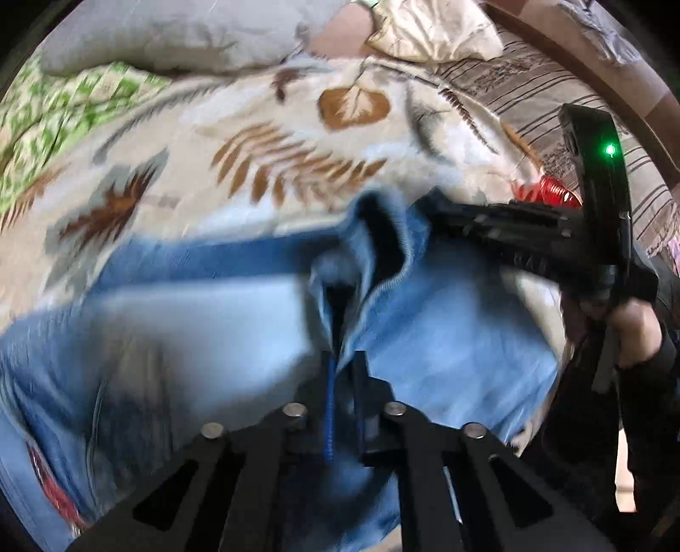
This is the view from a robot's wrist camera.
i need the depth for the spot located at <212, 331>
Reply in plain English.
It's about 11.7 cm away.

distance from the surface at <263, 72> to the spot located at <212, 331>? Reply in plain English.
It's about 39.7 cm.

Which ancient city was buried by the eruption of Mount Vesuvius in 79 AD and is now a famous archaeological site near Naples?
The city was Pompeii.

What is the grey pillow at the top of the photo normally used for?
Supporting the head while resting

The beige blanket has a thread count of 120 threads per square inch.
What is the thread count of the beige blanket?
The beige blanket has a thread count of 120 threads per square inch.

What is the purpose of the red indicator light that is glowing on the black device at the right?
The glowing light is green, not red.

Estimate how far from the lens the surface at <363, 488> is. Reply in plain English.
Close to 9.2 cm.

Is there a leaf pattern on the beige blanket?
Yes, the beige blanket is decorated with leaves.

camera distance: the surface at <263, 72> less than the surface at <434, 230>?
No

